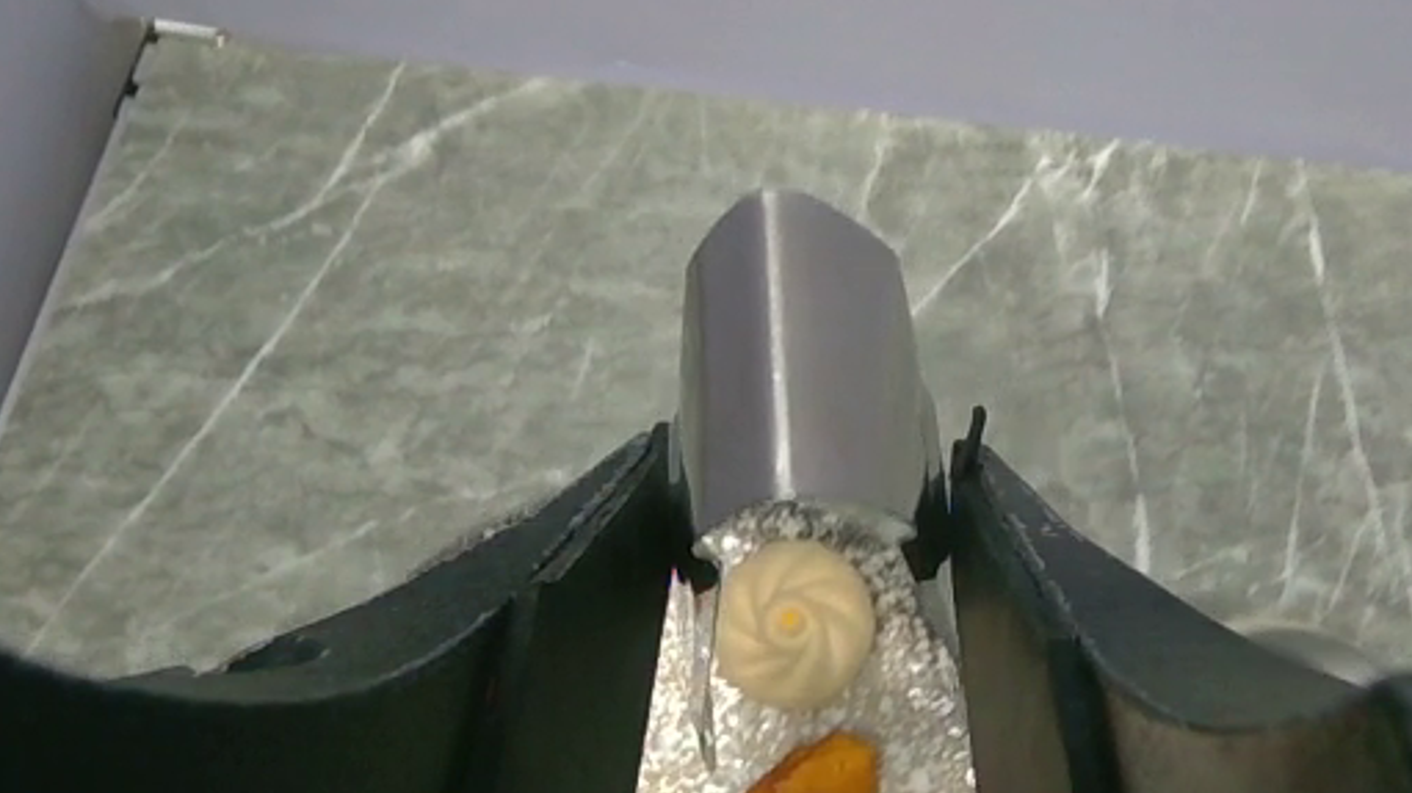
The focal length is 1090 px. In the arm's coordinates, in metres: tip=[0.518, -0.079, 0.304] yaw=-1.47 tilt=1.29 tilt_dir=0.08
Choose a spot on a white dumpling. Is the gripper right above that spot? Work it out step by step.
White dumpling: at (794, 609)
Where the gripper would land: (812, 461)
Error right in the image ~ -0.002 m
Error up in the image ~ 0.017 m (measured in the arm's xy plane; from this camera angle, the point appears below the landing spot)
Image right, in the arm's axes = (cos(yaw), sin(yaw)) = (cos(-1.47), sin(-1.47)) = (0.101, -0.995)
Image up, in the arm's axes = (-sin(yaw), cos(yaw)) = (0.995, 0.101)
Move = error right * image right + error up * image up = -0.002 * (0.101, -0.995) + 0.017 * (0.995, 0.101) = (0.017, 0.004) m
Target = tip + move = (0.518, -0.079) + (0.017, 0.004) = (0.535, -0.075) m
Length of the move = sqrt(0.017**2 + 0.004**2) = 0.017 m
Lined up (within 0.02 m)? 0.017 < 0.02, so yes
